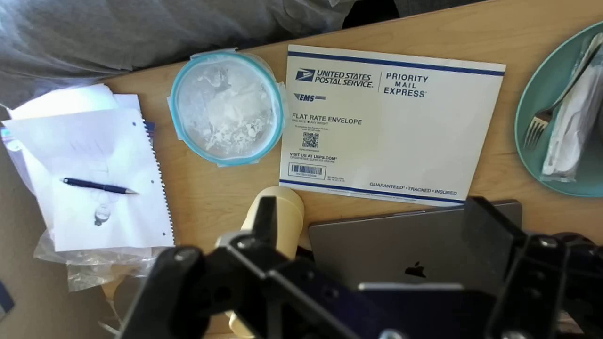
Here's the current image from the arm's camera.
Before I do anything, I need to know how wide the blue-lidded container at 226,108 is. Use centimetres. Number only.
16.1

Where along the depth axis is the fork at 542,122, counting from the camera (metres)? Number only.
0.505

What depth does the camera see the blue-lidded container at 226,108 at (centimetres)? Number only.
48.2

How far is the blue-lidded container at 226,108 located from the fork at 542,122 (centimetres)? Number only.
45.7

